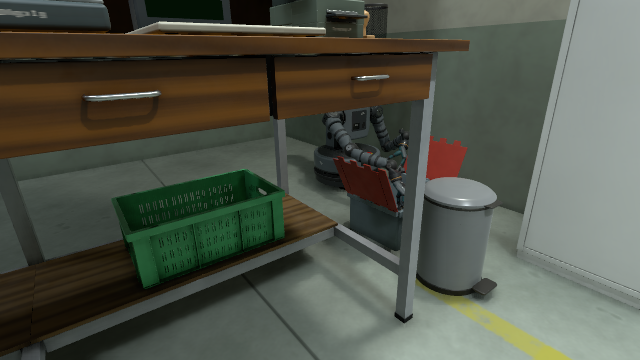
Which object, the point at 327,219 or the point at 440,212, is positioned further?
the point at 327,219

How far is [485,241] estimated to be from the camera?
45.65 inches

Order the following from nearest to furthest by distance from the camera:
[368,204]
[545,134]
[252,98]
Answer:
1. [252,98]
2. [545,134]
3. [368,204]

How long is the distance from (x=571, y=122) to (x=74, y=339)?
1630 mm

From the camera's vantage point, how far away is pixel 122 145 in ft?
9.058

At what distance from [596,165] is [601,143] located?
0.075 metres

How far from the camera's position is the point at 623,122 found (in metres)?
1.047

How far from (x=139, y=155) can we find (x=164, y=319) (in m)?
2.125

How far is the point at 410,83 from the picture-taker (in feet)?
2.445

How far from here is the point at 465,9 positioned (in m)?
1.806

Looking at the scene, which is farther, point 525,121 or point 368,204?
point 525,121

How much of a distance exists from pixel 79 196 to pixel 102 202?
23.2 cm

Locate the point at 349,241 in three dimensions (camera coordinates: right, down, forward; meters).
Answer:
(0.109, 0.227, 1.233)

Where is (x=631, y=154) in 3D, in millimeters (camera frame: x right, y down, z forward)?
(977, -80, 1049)

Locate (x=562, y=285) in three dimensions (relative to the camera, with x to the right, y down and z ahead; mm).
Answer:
(906, 394, 1249)

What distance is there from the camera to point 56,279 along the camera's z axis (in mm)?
992

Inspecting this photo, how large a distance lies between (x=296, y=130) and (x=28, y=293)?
269.9 centimetres

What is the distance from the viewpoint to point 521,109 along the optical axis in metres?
1.690

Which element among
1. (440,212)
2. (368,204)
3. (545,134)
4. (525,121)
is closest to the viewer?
(440,212)

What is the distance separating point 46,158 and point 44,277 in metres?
1.965

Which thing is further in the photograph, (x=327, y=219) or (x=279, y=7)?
(x=327, y=219)

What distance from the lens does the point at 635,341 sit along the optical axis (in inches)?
39.55

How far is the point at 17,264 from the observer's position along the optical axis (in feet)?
4.718
